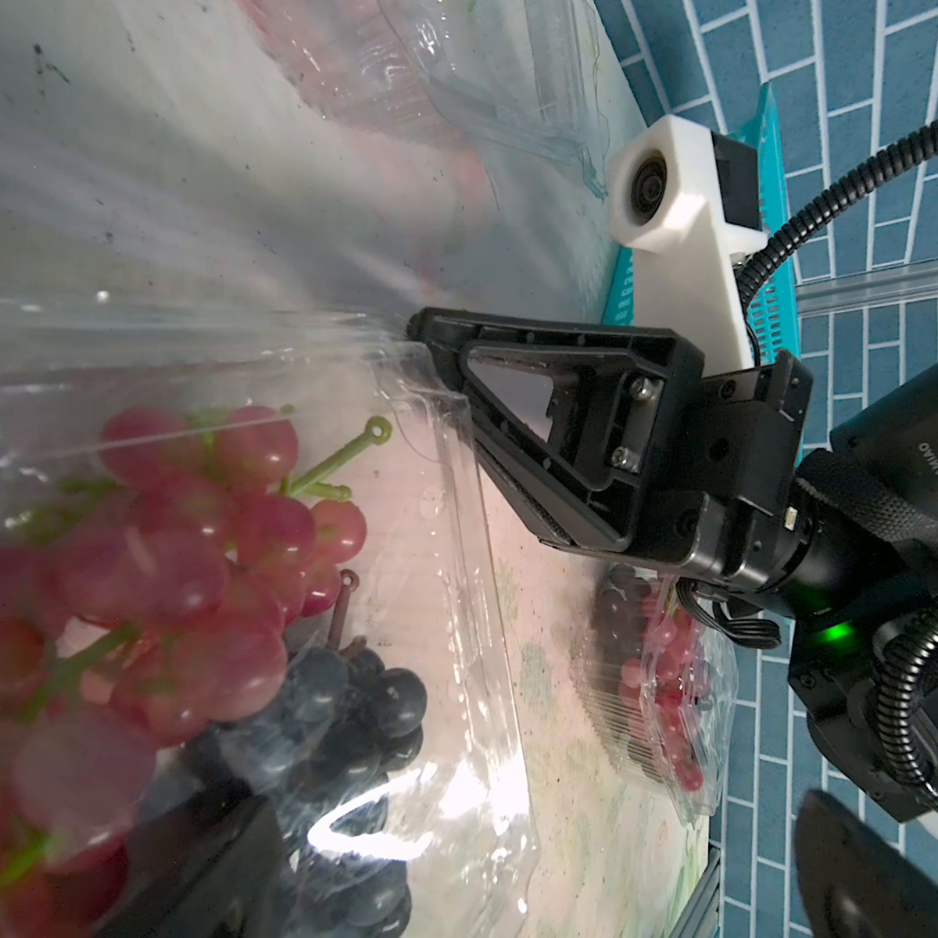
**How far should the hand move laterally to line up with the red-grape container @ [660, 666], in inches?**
right: 2.9

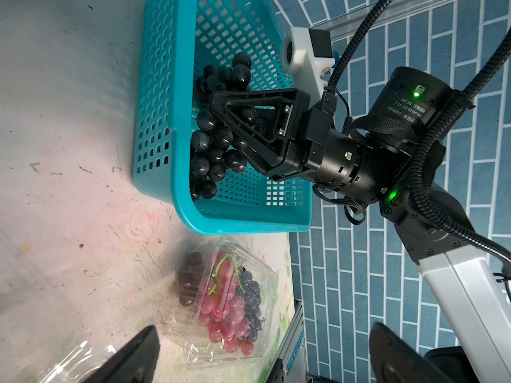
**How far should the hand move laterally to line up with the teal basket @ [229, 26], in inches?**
left: 1.8

